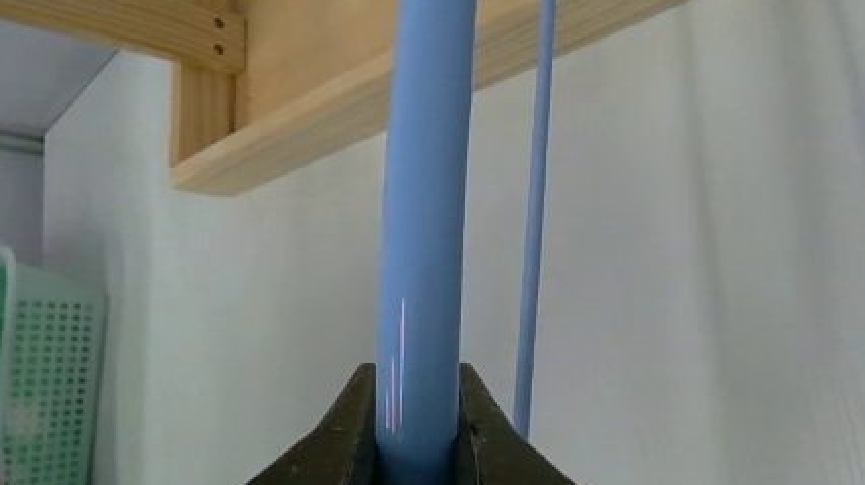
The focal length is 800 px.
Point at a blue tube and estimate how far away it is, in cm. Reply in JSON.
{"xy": [419, 335], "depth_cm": 10.0}
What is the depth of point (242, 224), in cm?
62.3
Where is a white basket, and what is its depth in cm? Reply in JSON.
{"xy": [53, 325], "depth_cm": 76.5}
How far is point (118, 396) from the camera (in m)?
0.772
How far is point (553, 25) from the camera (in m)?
0.370
